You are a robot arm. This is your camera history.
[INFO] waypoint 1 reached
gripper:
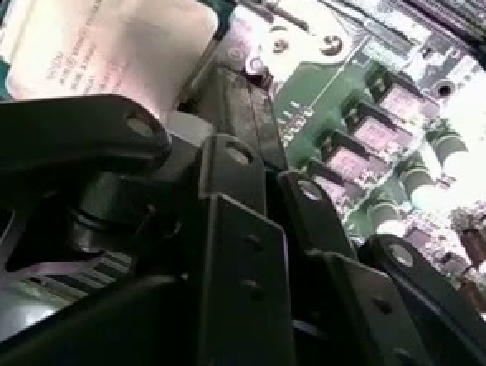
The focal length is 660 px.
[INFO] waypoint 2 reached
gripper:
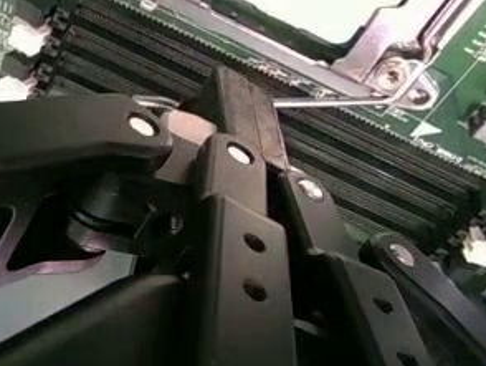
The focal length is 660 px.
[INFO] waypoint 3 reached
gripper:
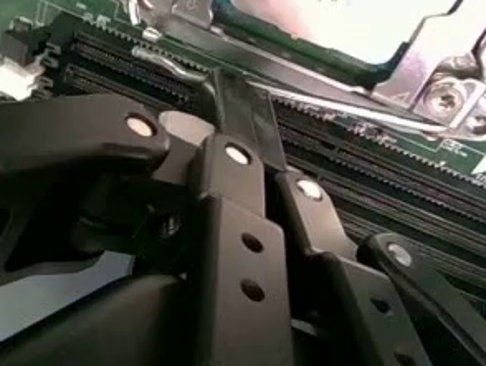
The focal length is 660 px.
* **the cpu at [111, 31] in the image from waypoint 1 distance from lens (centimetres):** 14.5
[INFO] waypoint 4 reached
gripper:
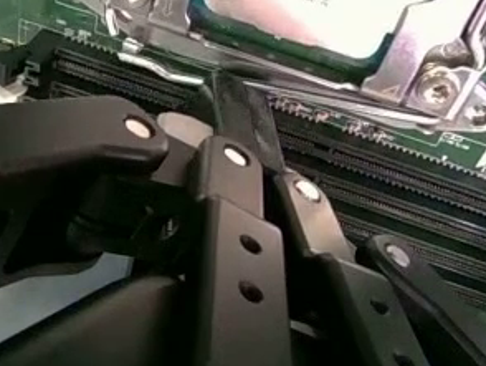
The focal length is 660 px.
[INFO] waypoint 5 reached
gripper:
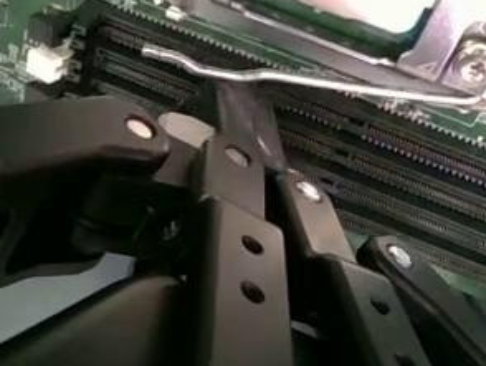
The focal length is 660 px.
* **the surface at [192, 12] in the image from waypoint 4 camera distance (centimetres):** 14.2
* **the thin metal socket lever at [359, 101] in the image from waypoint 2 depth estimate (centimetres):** 19.2
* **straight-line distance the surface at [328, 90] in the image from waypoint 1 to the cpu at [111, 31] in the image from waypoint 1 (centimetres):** 5.6
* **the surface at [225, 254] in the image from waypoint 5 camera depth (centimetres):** 9.1
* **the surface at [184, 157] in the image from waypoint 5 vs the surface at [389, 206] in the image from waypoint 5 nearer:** surface at [184, 157] in the image from waypoint 5
